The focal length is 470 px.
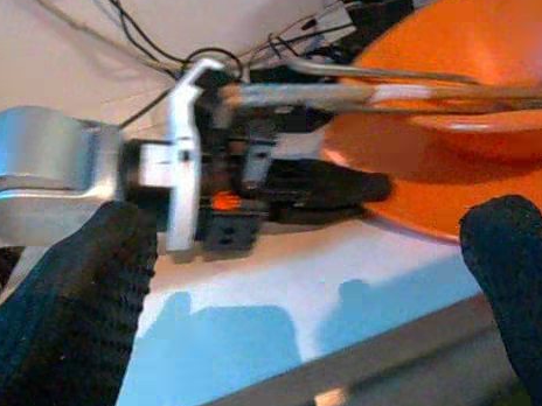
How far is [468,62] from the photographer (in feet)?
1.08

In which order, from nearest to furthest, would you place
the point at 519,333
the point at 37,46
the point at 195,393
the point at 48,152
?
the point at 519,333 → the point at 195,393 → the point at 48,152 → the point at 37,46

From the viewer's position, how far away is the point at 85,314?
70 millimetres

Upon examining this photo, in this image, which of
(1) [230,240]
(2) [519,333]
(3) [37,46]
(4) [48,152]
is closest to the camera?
(2) [519,333]

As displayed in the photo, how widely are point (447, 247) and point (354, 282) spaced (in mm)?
52

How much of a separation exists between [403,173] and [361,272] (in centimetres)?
8.6

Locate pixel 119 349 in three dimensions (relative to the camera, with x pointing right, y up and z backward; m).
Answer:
(-0.026, -0.026, -0.084)

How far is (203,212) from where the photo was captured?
0.771 ft

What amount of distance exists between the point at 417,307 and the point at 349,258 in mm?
53

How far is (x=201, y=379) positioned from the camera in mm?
189

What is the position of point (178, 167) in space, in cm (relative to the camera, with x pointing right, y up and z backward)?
(-4.4, 1.7, -22.3)

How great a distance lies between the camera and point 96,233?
0.08 metres

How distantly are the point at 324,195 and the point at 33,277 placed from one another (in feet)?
0.64

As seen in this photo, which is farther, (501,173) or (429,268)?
(501,173)

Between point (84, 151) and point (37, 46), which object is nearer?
point (84, 151)

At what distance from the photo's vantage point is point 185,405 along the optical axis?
178mm

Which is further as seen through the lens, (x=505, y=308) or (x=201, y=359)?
(x=201, y=359)

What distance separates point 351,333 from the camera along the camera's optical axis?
7.55 inches

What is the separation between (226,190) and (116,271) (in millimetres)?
159

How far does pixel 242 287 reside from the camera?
24.3 cm

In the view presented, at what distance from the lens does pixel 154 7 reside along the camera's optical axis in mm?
686

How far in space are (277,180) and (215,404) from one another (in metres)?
0.12

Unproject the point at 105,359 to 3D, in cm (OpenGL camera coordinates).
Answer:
(-2.7, -2.5, -7.8)
